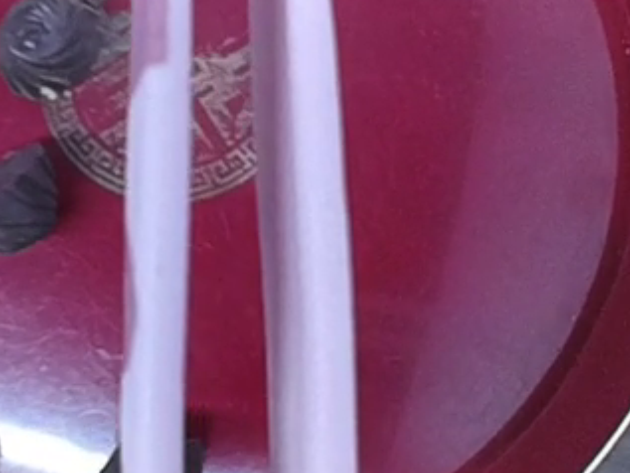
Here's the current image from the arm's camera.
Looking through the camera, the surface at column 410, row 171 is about 17.9 cm away.
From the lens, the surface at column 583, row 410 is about 17.3 cm away.
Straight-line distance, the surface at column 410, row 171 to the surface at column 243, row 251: 4.9 cm.
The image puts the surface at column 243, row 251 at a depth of 17.2 cm.
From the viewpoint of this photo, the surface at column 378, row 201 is 17.8 cm away.
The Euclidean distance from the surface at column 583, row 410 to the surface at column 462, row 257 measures 5.5 cm.
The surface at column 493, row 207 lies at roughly 18.3 cm from the camera.
